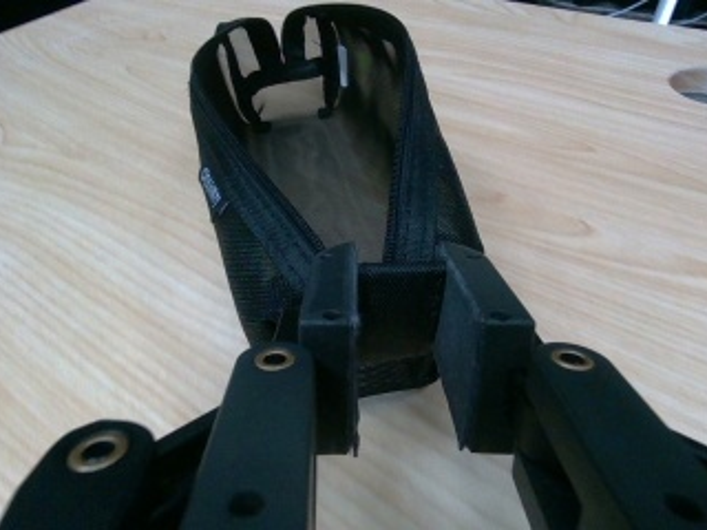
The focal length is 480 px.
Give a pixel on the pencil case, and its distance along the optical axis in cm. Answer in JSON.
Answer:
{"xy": [323, 166], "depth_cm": 25.3}

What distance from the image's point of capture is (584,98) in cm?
29.3

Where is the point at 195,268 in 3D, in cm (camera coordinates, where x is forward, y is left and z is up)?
(21.4, 7.1, -0.1)

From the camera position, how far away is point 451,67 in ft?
1.090

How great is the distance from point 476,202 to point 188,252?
5.44 inches

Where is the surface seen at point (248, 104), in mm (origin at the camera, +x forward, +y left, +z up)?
(278, 61, 93)

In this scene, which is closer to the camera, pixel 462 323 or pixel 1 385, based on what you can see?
pixel 462 323

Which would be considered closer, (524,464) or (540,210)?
(524,464)

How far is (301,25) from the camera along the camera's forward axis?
26.1 centimetres

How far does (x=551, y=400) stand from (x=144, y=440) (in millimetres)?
54

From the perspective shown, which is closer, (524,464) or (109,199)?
(524,464)

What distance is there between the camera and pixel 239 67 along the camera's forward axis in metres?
0.268

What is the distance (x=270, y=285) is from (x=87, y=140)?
0.244m

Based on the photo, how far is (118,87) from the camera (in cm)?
34.6

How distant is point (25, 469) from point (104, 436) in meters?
0.131

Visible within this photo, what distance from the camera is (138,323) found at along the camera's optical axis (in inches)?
7.65

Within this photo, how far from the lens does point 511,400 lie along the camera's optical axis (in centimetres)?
7.9

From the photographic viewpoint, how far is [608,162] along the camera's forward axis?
0.816 feet
